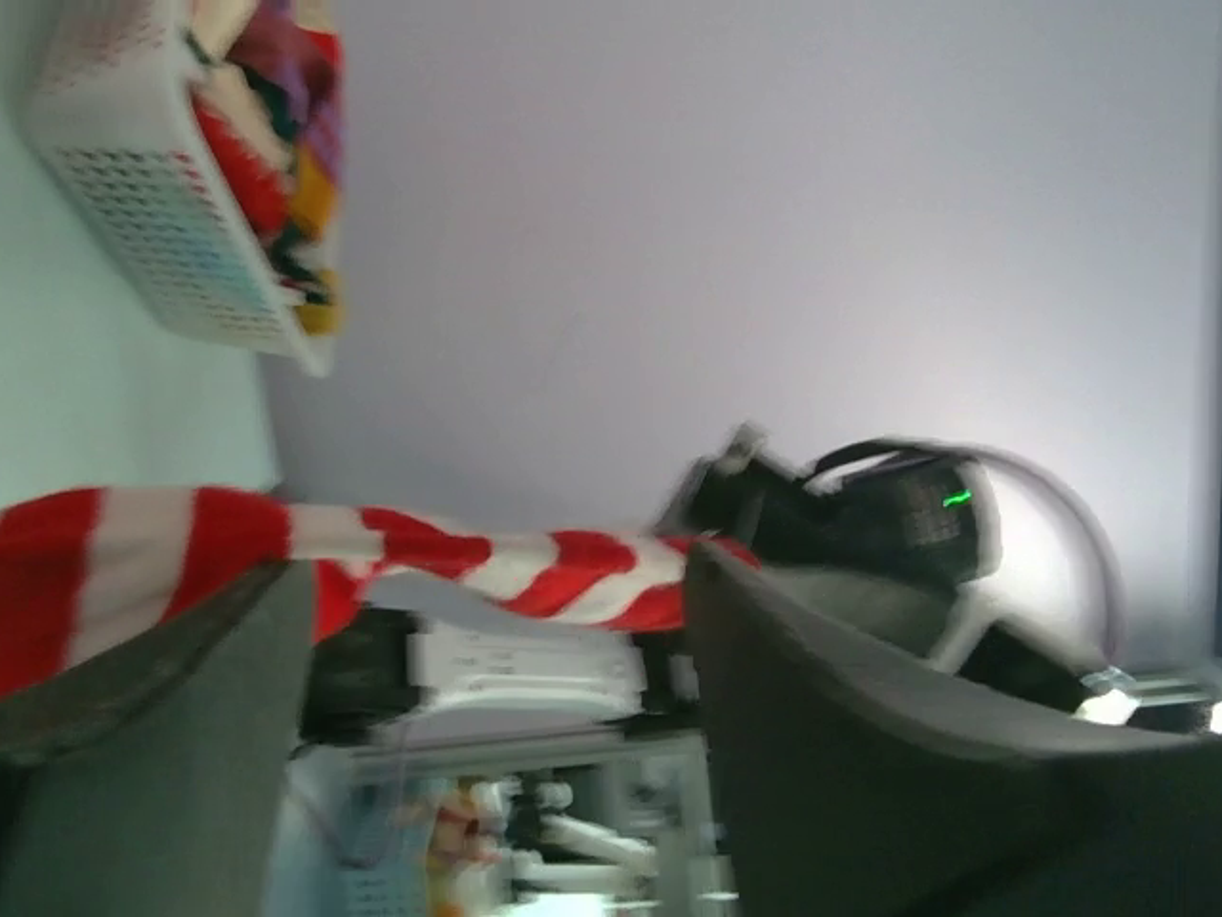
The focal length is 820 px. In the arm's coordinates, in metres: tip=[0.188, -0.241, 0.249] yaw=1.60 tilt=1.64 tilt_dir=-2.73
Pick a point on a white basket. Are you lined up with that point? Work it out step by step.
White basket: at (117, 138)
Going straight down, the gripper lands: left of the image
Gap right in the image ~ -0.071 m (as if seen from straight overhead; perspective puts the point's pixel right of the landing spot)
Gap up in the image ~ 0.329 m
Image right, in the arm's axes = (cos(yaw), sin(yaw)) = (cos(1.60), sin(1.60)) = (-0.029, 1.000)
Image up, in the arm's axes = (-sin(yaw), cos(yaw)) = (-1.000, -0.029)
Move = gap right * image right + gap up * image up = -0.071 * (-0.029, 1.000) + 0.329 * (-1.000, -0.029) = (-0.327, -0.081) m
Goal = tip + move = (0.188, -0.241) + (-0.327, -0.081) = (-0.139, -0.322) m
Distance to move = sqrt((-0.327)**2 + (-0.081)**2) = 0.337 m
Lined up (within 0.02 m)? 0.337 >= 0.02, so no
